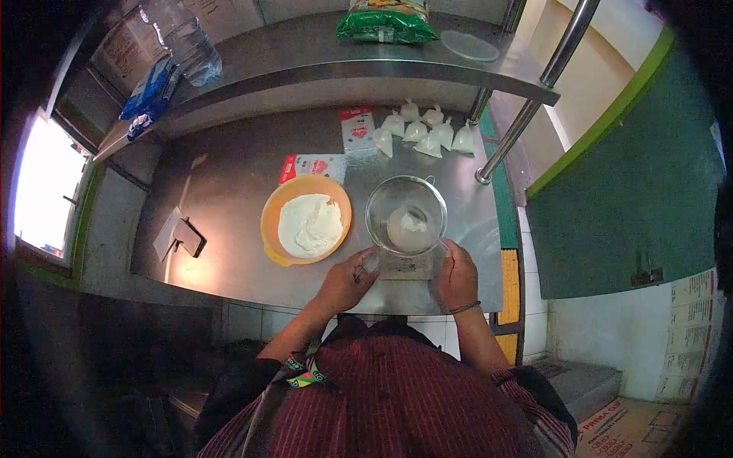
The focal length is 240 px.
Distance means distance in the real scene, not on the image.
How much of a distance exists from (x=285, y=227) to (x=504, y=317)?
134.3cm

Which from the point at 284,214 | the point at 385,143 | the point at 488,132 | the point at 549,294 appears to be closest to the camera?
the point at 284,214

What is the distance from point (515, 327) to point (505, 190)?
94.6cm

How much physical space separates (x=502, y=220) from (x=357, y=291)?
1.33 metres

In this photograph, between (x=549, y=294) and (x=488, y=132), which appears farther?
(x=488, y=132)

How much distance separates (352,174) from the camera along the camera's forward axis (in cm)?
67.7

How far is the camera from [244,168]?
701 millimetres

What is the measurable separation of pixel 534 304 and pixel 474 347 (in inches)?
48.58

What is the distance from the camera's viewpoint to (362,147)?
2.240 feet

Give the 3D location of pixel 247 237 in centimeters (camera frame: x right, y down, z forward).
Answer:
(-40.2, 0.5, 66.8)

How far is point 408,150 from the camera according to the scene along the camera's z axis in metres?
0.69

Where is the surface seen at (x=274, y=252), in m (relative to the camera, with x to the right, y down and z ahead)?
(-0.232, 0.040, 0.508)

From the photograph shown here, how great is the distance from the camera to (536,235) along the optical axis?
1.31 m

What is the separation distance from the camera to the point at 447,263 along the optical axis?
43.5 cm

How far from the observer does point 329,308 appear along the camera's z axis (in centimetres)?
39.4

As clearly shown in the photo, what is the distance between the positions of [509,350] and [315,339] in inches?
54.94

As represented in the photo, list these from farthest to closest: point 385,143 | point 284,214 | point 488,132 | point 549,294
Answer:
point 488,132 → point 549,294 → point 385,143 → point 284,214

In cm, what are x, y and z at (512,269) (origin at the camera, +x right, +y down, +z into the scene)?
(88.1, 22.1, 130.9)

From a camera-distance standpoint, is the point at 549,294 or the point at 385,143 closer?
the point at 385,143

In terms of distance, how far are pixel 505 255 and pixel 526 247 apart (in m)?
0.20

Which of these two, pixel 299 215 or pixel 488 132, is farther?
pixel 488 132

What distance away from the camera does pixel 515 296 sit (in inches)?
49.88

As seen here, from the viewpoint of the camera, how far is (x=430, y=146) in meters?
0.65
